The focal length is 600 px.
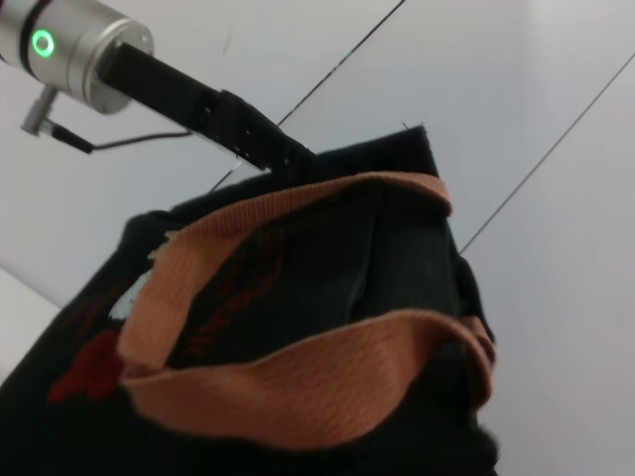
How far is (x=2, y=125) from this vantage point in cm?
70.5

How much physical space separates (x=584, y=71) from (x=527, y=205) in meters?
0.21

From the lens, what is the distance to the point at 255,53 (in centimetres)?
86.9

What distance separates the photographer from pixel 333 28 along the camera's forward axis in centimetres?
87.9

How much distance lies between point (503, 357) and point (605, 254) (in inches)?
6.85

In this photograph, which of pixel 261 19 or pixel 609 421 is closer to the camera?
pixel 609 421

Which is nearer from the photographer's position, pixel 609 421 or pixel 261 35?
pixel 609 421

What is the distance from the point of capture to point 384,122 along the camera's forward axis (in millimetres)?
839

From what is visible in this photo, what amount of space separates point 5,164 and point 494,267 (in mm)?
604

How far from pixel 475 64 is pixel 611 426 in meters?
0.49

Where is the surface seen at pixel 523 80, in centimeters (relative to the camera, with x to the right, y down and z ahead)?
(26.9, -21.5, 81.8)

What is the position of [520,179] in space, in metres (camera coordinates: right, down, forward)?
(0.252, -0.077, 0.775)

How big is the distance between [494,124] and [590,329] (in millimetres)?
291

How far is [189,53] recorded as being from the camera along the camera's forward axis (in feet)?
2.65

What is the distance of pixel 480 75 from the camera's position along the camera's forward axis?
2.734ft

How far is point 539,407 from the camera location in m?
0.69

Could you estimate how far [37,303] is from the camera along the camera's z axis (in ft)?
2.47

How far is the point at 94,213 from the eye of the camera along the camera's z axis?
821 millimetres

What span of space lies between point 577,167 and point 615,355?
235 mm

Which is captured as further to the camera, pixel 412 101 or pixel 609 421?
pixel 412 101

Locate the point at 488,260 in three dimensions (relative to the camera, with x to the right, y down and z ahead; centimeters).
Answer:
(20.4, 2.6, 74.8)
